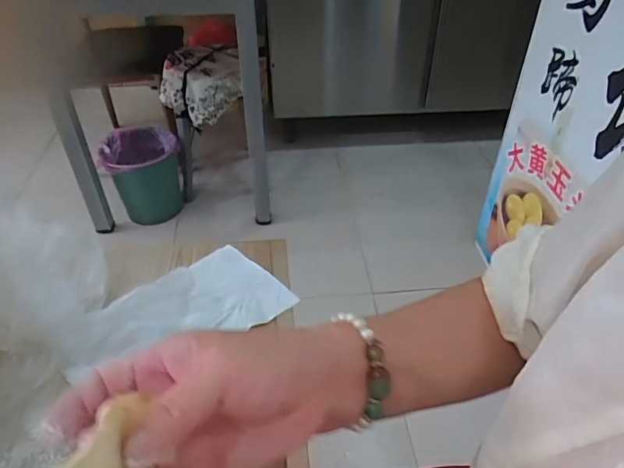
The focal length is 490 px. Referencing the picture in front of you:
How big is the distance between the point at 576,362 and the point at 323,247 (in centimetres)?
150.8

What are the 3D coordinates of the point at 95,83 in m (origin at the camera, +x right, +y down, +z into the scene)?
(-0.793, -0.553, 1.777)

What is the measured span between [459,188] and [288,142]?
2.291 ft

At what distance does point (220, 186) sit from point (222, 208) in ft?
0.404

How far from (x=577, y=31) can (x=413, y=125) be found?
47.20 inches

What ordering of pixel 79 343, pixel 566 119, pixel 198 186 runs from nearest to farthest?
pixel 79 343, pixel 566 119, pixel 198 186

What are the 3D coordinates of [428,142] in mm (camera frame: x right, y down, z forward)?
(515, -405, 2141)

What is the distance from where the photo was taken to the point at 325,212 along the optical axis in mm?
1748

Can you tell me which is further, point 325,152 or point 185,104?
point 325,152

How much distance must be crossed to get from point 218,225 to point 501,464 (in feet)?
4.919

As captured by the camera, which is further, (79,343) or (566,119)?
(566,119)

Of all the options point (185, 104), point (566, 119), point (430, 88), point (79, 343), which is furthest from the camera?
point (430, 88)

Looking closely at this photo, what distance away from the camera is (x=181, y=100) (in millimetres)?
1487

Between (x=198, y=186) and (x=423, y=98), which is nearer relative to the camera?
(x=198, y=186)

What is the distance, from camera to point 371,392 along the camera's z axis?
27.2 centimetres

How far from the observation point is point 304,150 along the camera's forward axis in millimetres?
2043

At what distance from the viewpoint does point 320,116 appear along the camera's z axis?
2.114 metres

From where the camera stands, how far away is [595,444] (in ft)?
0.662

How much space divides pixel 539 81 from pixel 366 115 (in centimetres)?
103.4

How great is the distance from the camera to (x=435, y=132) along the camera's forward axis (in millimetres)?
2222

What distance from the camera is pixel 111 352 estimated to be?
0.348 metres

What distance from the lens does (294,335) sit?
0.859 ft

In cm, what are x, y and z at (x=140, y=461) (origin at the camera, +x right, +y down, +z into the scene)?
(-7.3, 9.7, 20.7)
